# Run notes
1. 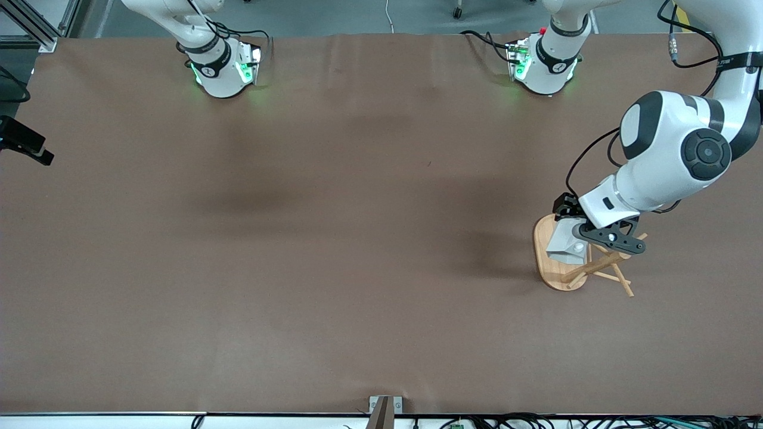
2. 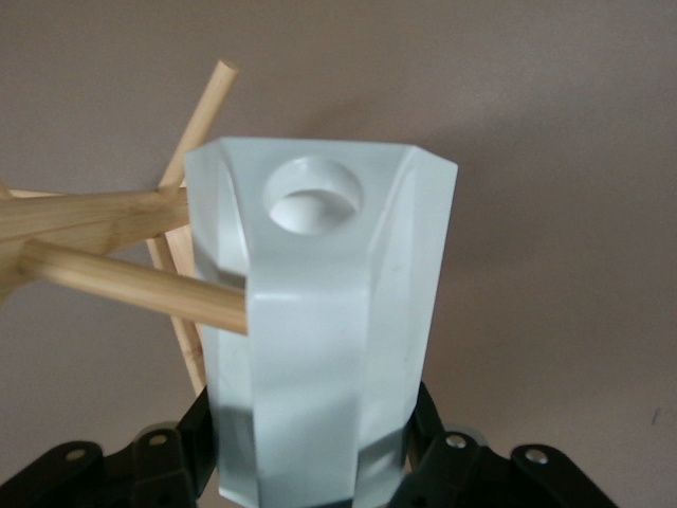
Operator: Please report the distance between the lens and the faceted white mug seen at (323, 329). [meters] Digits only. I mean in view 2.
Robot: 0.098
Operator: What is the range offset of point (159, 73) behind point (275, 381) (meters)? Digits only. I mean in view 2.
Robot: 0.232
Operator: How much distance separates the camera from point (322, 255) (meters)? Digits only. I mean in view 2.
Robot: 0.099
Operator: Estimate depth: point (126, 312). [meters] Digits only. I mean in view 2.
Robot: 0.370
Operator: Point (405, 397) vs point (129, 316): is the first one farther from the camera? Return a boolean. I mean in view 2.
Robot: false
